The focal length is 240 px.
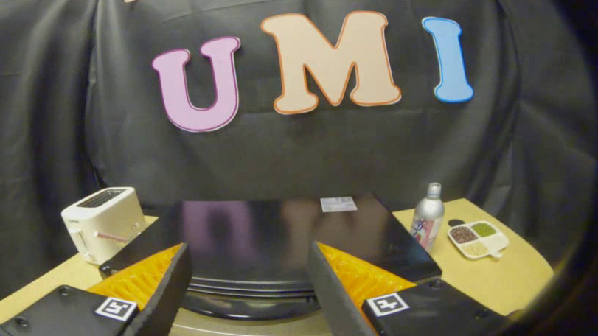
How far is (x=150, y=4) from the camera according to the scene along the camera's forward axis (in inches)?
21.07

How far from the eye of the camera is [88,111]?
2.065ft

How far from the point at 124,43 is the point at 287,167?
2.497 feet

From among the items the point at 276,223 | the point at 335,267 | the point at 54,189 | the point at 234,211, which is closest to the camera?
the point at 335,267

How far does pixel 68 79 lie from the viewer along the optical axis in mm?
521

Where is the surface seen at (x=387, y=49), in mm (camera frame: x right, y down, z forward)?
(261, -359, 559)

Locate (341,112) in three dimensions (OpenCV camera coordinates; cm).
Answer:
(11.5, -16.5, 61.6)

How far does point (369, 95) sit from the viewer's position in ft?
1.96

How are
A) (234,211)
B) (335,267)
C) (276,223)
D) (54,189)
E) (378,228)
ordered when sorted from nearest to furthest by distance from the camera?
(335,267), (378,228), (276,223), (234,211), (54,189)

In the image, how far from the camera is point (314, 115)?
0.62m

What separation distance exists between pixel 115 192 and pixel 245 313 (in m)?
0.56

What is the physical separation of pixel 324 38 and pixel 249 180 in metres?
0.50

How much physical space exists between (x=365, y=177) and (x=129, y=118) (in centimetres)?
77.9

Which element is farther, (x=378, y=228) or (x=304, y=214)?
(x=304, y=214)

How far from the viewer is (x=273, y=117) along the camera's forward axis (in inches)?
24.71

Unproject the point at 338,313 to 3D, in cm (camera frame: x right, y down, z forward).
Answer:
(2.1, 7.2, 8.6)

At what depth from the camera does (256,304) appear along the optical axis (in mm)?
166

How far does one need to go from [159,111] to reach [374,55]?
0.67 metres

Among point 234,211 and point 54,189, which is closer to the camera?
point 234,211

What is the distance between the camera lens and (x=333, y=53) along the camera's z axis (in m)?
0.56

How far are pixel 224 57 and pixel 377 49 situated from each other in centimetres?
42.8

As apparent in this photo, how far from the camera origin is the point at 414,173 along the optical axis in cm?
66.2

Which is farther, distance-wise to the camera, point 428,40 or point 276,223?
point 428,40
